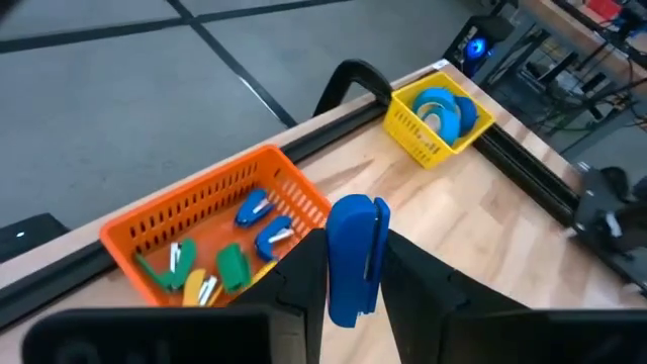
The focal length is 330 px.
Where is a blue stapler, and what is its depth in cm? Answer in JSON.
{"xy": [353, 257], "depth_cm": 9.8}
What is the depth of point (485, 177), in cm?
49.0
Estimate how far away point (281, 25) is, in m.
2.131
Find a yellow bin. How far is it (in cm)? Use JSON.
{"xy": [434, 125], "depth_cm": 43.5}
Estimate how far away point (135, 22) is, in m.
1.654
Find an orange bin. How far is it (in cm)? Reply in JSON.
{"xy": [214, 206], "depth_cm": 28.9}
